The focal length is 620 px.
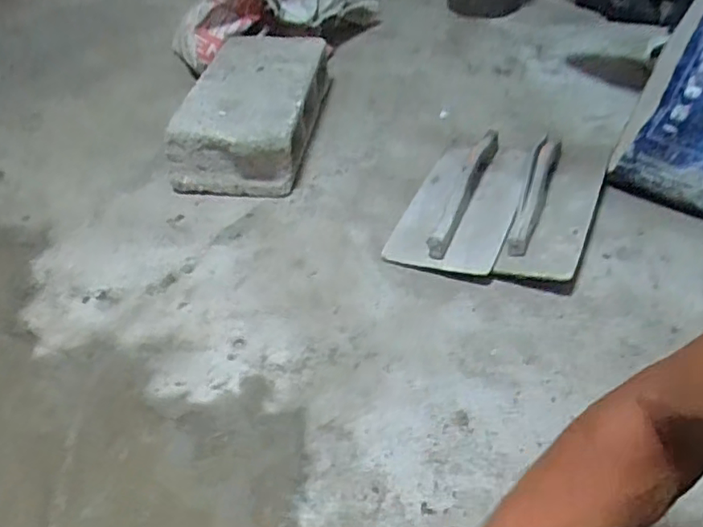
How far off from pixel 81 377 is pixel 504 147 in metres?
0.745

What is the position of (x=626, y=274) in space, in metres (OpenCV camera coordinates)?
(0.359, 0.014, 0.806)

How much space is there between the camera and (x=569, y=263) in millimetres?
789

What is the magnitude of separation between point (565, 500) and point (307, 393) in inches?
13.59

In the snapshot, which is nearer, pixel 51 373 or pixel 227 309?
pixel 51 373

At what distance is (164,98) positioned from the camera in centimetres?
127.1

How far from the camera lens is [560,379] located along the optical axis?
691mm

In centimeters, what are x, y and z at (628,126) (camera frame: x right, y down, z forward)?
(41.8, -20.7, 93.0)

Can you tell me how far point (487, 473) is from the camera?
603 mm

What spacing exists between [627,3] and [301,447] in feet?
2.891

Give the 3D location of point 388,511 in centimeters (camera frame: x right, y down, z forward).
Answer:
(3.5, 23.4, 58.0)

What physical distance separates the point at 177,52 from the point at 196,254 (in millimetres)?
543

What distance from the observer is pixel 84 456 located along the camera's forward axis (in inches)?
24.86

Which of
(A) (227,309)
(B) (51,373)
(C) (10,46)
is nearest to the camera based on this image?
(B) (51,373)

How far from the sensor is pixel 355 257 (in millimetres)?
861

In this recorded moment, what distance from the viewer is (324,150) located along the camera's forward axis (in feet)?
3.455

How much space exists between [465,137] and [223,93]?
40.9 cm

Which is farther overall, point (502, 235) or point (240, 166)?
point (240, 166)

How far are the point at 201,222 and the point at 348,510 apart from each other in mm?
503

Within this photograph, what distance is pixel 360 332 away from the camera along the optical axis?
74.2 cm

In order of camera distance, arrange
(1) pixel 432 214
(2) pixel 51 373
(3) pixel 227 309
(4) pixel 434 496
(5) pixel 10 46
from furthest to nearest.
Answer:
(5) pixel 10 46 > (1) pixel 432 214 > (3) pixel 227 309 > (2) pixel 51 373 > (4) pixel 434 496

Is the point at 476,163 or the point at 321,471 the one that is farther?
the point at 476,163

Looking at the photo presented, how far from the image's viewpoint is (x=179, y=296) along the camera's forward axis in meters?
0.803
